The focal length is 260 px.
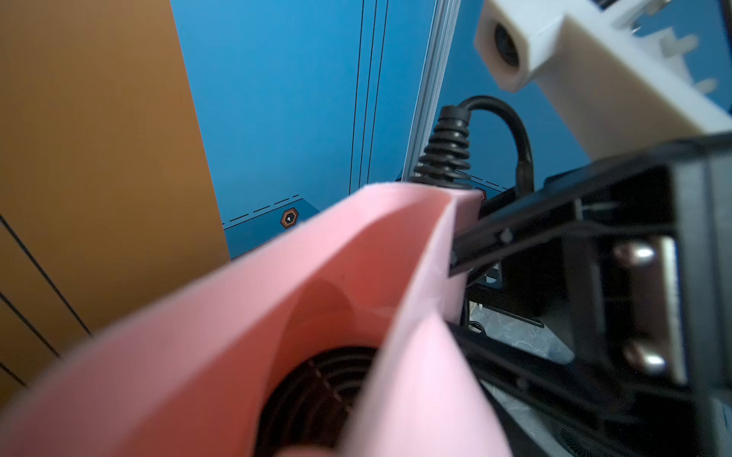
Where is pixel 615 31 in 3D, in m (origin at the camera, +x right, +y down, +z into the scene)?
(0.073, -0.051, 0.073)

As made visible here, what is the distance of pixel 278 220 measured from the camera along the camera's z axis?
0.534 metres

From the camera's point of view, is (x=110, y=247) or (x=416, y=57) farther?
(x=416, y=57)

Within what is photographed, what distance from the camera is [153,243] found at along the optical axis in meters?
0.376

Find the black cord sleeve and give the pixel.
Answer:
(447, 146)

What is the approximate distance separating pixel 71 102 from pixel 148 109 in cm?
6.4

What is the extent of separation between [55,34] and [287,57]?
0.254 m

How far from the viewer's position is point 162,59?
0.986ft

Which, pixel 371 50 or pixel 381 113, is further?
pixel 381 113

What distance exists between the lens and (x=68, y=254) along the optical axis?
31.0cm

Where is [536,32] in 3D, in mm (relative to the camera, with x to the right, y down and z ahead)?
(58, -58, 83)

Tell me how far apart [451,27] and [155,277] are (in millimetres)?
790

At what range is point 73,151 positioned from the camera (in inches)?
10.95

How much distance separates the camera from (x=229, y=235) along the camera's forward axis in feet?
1.527

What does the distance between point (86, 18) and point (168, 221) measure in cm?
22.6

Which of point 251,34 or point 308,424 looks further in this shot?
point 251,34

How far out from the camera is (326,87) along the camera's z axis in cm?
48.8

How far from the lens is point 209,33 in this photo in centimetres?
32.3
